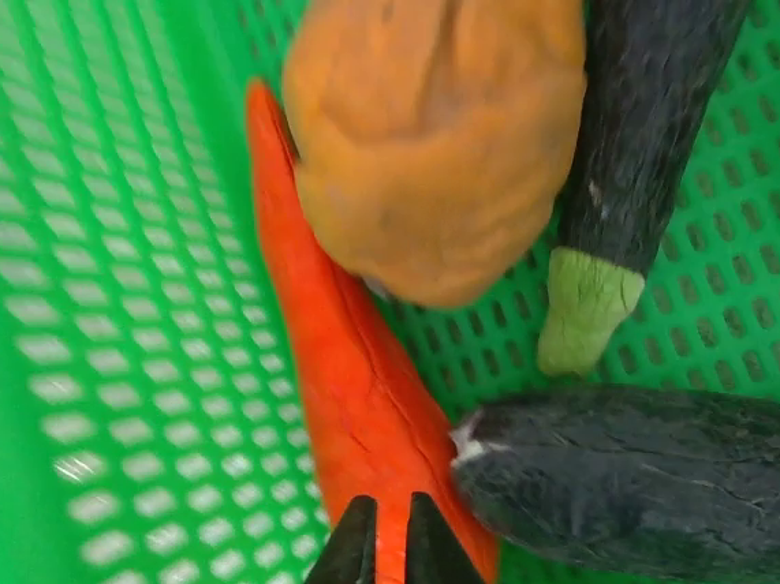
Question: Could you work out how the eggplant seen at x=657, y=53 must move to reach the carrot seen at x=381, y=444, in terms of the camera's left/right, up/down and forward/back? (in cm)
Answer: 5.5 centimetres left / 8.1 centimetres down / 1.6 centimetres forward

Question: Would moving the gripper to the right take it toward the cucumber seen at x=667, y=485?
Answer: yes

Question: Picture-wise, does getting the eggplant to the cucumber require moving it down or up?
Answer: down

